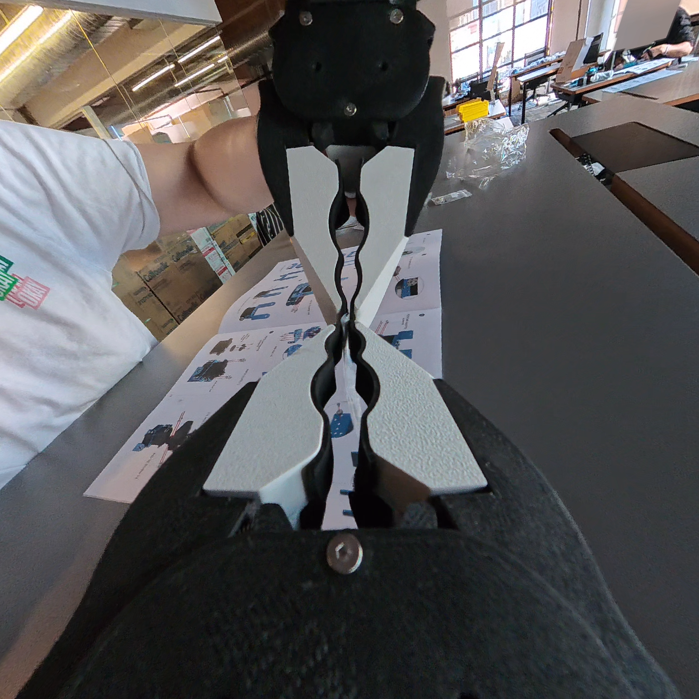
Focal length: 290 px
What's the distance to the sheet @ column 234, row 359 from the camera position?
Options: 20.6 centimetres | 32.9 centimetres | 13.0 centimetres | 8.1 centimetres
32.9 centimetres
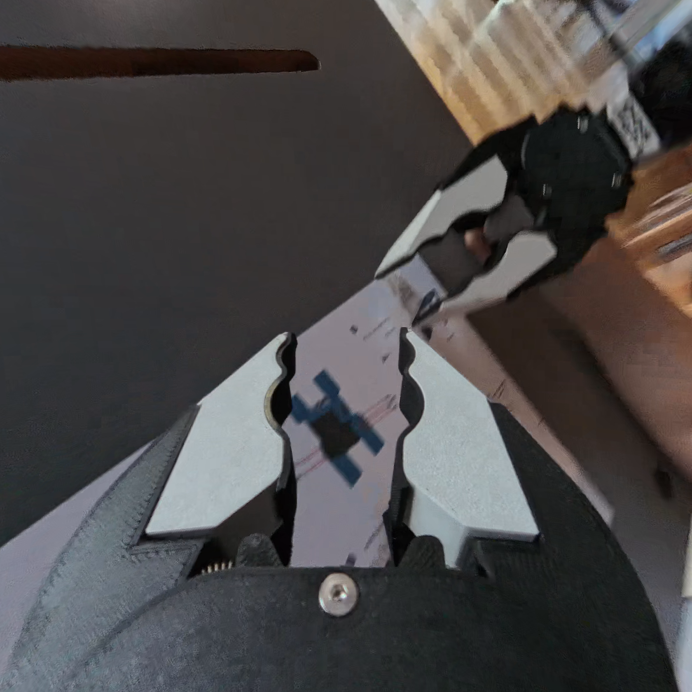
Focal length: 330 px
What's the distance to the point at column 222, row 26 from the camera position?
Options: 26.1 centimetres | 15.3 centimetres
26.1 centimetres
